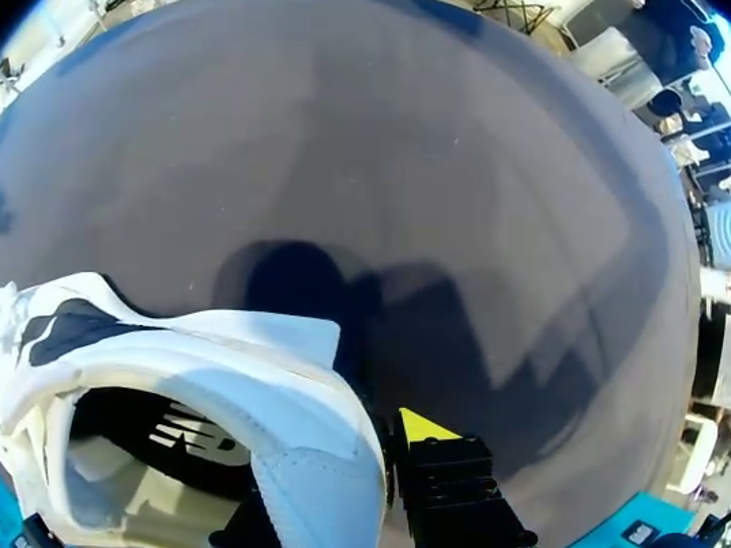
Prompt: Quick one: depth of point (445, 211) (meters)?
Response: 0.167 m

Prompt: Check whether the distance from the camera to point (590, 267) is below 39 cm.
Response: Yes

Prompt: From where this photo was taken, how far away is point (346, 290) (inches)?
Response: 6.0 in

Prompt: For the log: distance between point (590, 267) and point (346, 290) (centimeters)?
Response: 20.1 cm

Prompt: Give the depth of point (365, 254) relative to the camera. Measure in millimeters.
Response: 155 mm

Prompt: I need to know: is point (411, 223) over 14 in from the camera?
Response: No

